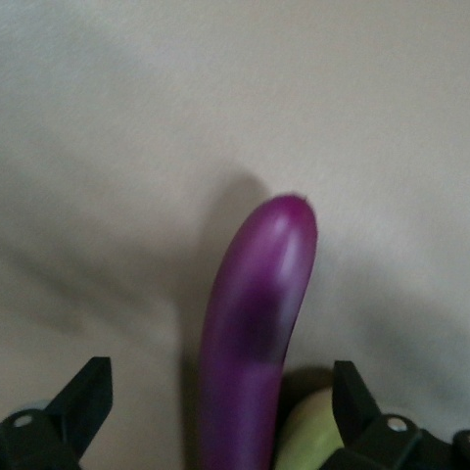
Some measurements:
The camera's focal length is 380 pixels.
Query: What lateral offset do the fingertips have to make up to be aligned with the long purple eggplant located at column 261, row 279? A rough figure will do.
Result: Right 16 mm
Query: Homework: given the wrist camera view, must the robot's hand move up or down to point directly at the long purple eggplant located at column 261, row 279?
Result: Up
Query: Where along the depth axis is the long purple eggplant located at column 261, row 279, counting from the camera? A rough figure will do.
Result: 142 mm
